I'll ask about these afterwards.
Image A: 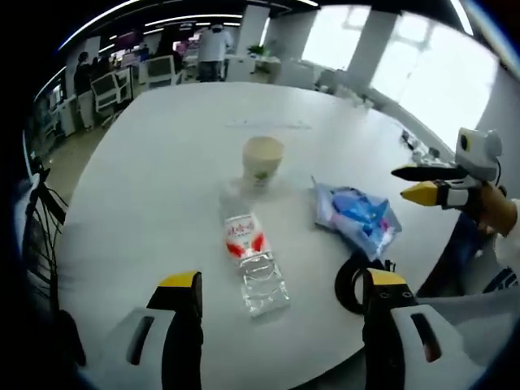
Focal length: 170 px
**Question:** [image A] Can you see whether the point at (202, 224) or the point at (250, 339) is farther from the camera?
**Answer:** The point at (202, 224).

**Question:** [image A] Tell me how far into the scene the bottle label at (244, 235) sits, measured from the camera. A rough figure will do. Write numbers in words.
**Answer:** Nineteen centimetres.

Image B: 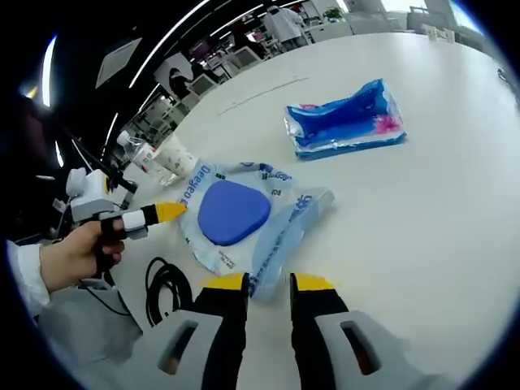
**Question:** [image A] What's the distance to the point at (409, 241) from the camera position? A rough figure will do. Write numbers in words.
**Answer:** Thirty-two centimetres.

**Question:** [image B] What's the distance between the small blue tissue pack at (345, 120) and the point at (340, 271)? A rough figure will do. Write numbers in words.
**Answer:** Sixteen centimetres.

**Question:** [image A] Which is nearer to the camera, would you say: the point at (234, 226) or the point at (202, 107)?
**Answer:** The point at (234, 226).

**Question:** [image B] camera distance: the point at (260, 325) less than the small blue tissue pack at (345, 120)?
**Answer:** Yes.

